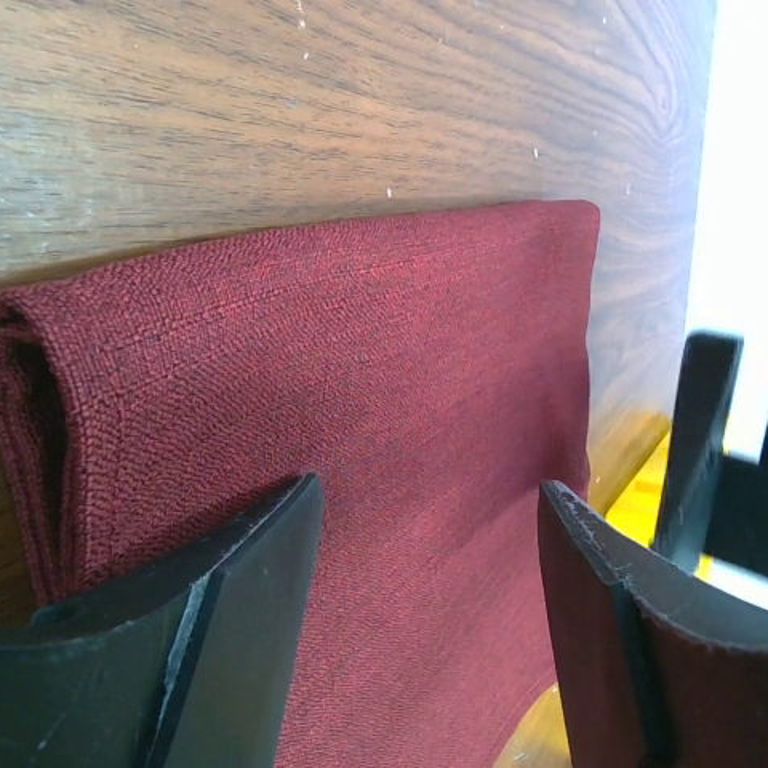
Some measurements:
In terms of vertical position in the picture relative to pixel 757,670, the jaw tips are further up.
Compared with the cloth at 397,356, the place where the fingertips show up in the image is lower.
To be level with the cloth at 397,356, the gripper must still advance 41 millimeters.
